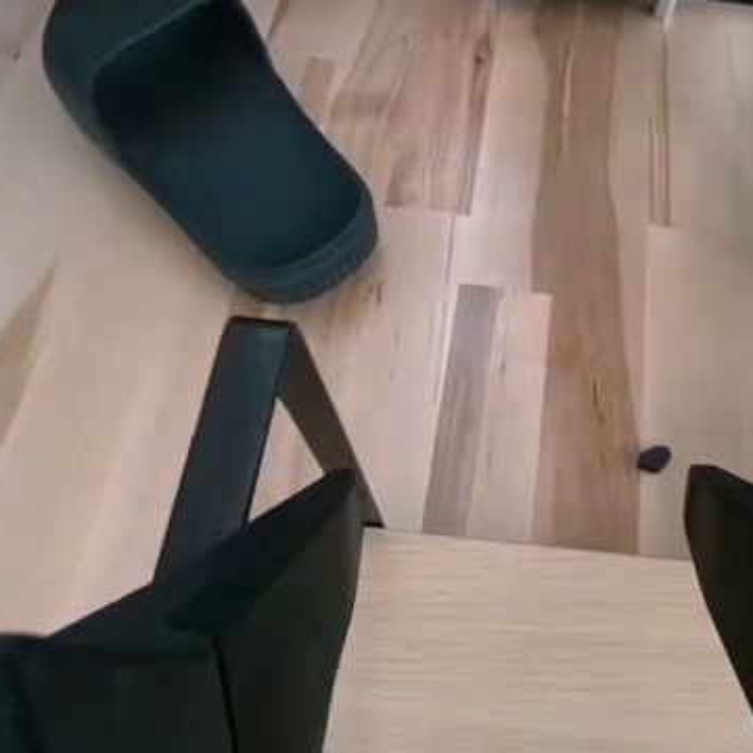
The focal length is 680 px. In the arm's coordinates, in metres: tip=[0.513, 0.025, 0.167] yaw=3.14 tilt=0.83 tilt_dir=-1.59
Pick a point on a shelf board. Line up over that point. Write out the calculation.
Shelf board: at (517, 626)
Going straight down, the gripper lands at: (496, 608)
Error right in the picture ≈ 0.007 m
Error up in the picture ≈ -0.006 m
Picture right, in the arm's axes = (cos(yaw), sin(yaw)) = (cos(3.14), sin(3.14)) = (-1.000, 0.002)
Picture up, in the arm's axes = (-sin(yaw), cos(yaw)) = (-0.002, -1.000)
Move = error right × picture right + error up × picture up = 0.007 × (-1.000, 0.002) + (-0.006) × (-0.002, -1.000) = (-0.007, 0.006) m
Target = tip + move = (0.513, 0.025) + (-0.007, 0.006) = (0.506, 0.031) m
Length of the move = √((-0.007)² + 0.006²) = 0.009 m
Lined up to begin with (within 0.02 m)? 0.009 < 0.02, so yes
